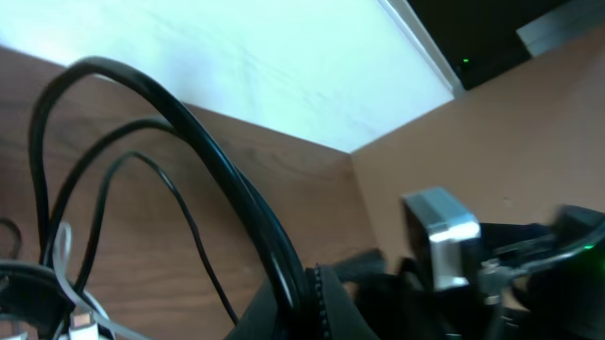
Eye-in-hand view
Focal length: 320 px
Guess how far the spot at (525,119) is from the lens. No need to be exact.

30 inches

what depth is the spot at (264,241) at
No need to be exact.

3 inches

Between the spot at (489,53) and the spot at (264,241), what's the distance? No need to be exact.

35 inches

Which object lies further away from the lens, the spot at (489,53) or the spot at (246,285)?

The spot at (489,53)

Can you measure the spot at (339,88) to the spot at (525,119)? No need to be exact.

19 inches

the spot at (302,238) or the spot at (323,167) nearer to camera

The spot at (302,238)

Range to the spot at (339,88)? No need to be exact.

26 inches

